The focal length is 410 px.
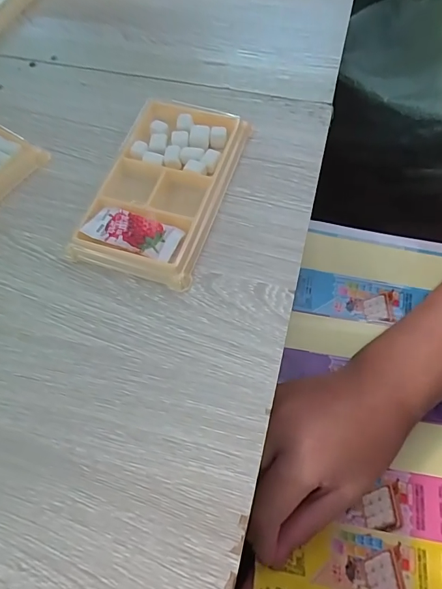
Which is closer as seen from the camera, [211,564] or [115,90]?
[211,564]

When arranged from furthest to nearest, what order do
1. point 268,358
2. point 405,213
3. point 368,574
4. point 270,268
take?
point 405,213 → point 368,574 → point 270,268 → point 268,358

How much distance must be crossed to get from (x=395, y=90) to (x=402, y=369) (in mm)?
462

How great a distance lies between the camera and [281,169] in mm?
280

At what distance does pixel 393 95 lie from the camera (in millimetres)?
566

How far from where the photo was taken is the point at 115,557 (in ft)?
0.605

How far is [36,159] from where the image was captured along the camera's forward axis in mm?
287

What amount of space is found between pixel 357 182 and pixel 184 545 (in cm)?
58.4

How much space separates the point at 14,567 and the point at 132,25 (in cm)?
39.7

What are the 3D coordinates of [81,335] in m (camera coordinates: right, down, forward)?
(-0.078, 0.023, 0.232)

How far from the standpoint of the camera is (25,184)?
28.0 cm

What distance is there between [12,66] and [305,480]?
14.81 inches

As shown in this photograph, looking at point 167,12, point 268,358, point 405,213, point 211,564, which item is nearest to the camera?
point 211,564

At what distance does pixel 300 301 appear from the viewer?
37.2 cm

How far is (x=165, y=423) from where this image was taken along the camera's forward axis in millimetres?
209

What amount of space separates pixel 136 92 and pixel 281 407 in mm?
257

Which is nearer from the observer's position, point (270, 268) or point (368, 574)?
point (270, 268)

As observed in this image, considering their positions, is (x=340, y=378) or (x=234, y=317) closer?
(x=234, y=317)

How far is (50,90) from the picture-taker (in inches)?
12.75

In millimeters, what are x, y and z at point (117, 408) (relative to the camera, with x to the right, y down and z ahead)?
(-53, 59, 213)

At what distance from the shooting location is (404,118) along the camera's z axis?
565 mm

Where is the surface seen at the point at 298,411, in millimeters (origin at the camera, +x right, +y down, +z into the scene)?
(45, 69, 244)

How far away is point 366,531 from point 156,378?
0.630ft
